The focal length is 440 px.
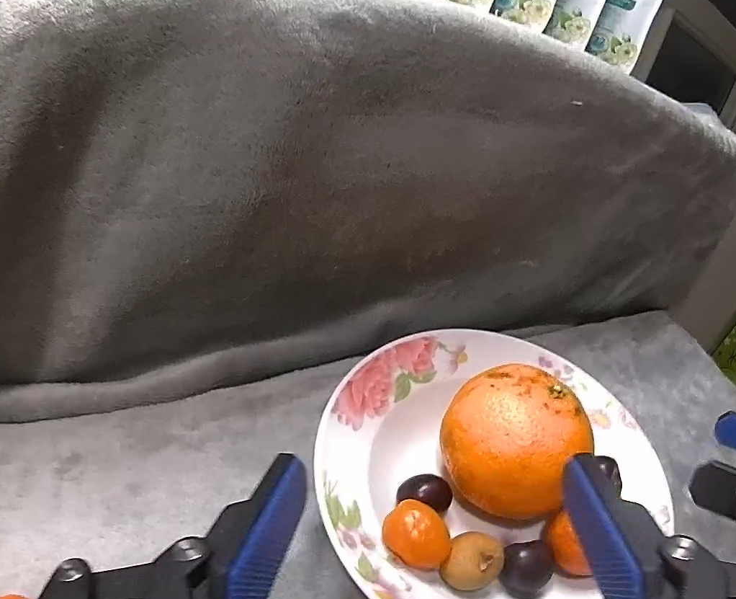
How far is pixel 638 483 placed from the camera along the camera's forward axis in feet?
0.600

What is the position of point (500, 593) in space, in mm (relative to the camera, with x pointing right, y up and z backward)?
(52, -124, -151)

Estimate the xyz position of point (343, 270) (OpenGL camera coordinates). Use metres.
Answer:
(-0.012, 0.014, -0.219)

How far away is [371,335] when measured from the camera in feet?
0.847

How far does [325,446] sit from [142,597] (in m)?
0.113

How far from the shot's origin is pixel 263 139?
155 millimetres

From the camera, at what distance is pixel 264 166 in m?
0.162

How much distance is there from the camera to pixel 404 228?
21.4 centimetres

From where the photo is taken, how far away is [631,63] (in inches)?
14.36

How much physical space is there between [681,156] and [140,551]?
1.288 ft

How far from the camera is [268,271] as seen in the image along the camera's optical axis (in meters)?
0.199

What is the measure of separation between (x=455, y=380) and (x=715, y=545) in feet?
0.641

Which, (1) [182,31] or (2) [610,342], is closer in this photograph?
(1) [182,31]

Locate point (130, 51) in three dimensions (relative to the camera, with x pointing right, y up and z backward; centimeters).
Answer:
(-8.6, 8.8, -12.2)

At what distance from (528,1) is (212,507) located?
446 mm

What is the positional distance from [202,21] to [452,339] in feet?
0.643

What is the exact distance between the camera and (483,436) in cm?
16.5

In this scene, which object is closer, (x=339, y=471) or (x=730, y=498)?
(x=730, y=498)

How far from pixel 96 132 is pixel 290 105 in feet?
0.249

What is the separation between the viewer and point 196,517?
0.536 feet

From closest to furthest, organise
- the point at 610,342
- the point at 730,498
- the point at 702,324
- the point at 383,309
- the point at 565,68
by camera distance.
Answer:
1. the point at 730,498
2. the point at 565,68
3. the point at 383,309
4. the point at 610,342
5. the point at 702,324

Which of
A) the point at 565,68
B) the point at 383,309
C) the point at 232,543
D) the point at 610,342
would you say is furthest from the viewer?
the point at 610,342

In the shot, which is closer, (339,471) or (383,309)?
(339,471)
